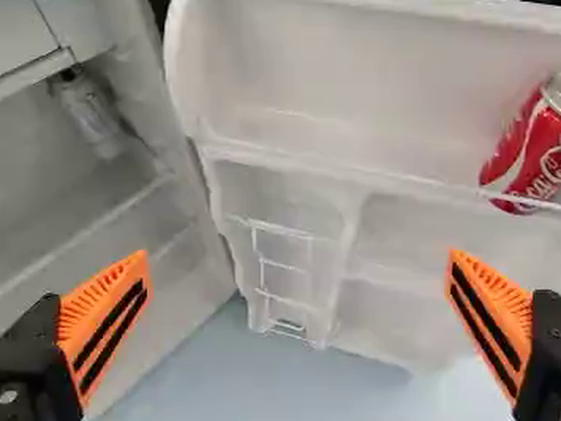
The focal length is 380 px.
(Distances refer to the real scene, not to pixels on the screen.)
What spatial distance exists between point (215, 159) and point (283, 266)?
0.692 ft

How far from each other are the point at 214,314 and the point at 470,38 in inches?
29.63

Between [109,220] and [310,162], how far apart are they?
15.01 inches

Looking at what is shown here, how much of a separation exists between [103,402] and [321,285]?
50.3 centimetres

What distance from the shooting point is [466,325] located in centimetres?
16.2

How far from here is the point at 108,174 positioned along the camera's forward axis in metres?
0.729

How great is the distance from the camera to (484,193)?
0.911 feet

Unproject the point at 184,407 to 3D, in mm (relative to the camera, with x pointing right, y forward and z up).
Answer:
(-190, 795, -388)

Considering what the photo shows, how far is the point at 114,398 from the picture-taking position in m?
0.751

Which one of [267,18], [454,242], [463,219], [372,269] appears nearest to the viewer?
[267,18]

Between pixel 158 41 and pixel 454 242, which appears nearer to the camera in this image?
pixel 158 41

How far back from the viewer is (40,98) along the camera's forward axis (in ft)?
2.045

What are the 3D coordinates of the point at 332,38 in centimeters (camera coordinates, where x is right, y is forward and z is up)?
(4.0, 27.7, 13.2)

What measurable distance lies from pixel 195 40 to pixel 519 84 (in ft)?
0.788

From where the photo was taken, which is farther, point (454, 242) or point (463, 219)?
point (454, 242)

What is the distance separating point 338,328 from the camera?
750 mm

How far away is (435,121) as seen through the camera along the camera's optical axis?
30.9 cm

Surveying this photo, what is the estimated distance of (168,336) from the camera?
78.6 cm

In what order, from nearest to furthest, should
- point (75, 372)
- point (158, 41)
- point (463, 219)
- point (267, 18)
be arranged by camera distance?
point (75, 372) → point (267, 18) → point (158, 41) → point (463, 219)

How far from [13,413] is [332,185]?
27.9 centimetres

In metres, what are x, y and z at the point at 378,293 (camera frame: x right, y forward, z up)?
(0.133, 0.515, -0.110)

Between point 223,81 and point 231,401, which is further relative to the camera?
point 231,401

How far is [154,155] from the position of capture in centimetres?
66.5
